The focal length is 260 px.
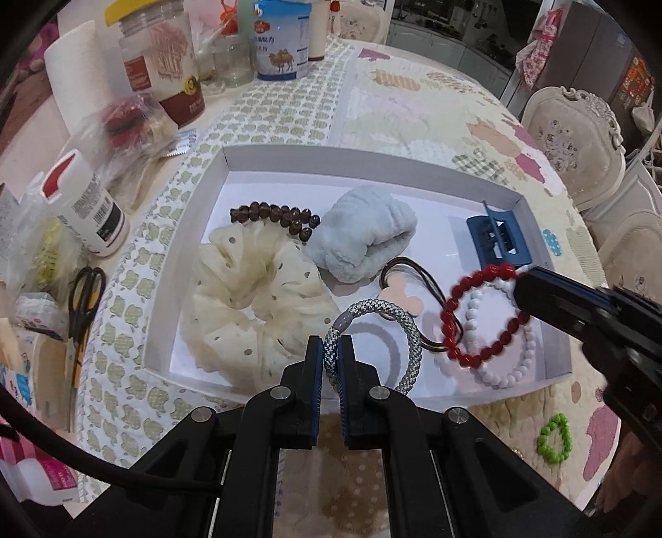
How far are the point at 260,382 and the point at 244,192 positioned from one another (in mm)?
171

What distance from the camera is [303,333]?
0.14m

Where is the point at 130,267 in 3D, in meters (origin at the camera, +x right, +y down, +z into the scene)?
(-0.183, -0.010, 0.179)

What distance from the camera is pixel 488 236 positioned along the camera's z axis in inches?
8.08

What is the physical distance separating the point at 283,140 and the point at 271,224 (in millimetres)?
146

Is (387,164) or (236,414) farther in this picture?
(387,164)

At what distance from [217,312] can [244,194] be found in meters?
0.13

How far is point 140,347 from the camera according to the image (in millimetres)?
153

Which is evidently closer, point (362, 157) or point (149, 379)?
point (149, 379)

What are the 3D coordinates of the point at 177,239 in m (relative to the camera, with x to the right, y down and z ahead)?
(-0.114, -0.029, 0.162)

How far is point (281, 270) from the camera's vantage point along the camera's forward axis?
6.08 inches

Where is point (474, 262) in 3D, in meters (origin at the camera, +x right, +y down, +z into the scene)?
(0.132, -0.014, 0.208)

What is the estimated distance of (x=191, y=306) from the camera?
0.15m

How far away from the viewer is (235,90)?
13.09 inches

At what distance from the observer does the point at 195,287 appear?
15.2 centimetres

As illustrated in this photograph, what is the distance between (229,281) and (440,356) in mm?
156

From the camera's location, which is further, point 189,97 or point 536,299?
point 189,97

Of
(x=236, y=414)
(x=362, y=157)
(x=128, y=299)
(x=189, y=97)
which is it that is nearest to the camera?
(x=236, y=414)

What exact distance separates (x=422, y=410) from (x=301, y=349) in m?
0.09

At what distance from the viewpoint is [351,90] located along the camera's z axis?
34.3cm

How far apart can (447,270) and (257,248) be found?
15.5 centimetres

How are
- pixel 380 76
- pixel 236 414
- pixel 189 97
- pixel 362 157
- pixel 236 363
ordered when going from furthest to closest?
1. pixel 380 76
2. pixel 189 97
3. pixel 362 157
4. pixel 236 363
5. pixel 236 414

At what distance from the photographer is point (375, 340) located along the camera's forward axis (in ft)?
0.56
